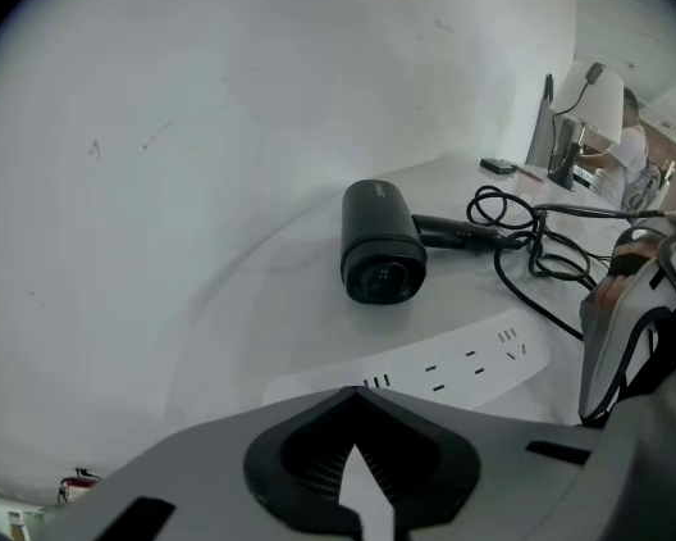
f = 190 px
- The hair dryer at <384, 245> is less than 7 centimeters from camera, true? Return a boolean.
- False
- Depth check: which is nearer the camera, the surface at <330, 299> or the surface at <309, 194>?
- The closer one is the surface at <330, 299>.
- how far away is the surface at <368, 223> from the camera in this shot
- Estimated at 15.4 centimeters.
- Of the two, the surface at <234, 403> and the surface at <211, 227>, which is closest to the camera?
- The closer one is the surface at <234, 403>.
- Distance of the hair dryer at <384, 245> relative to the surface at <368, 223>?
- ~3.0 centimeters
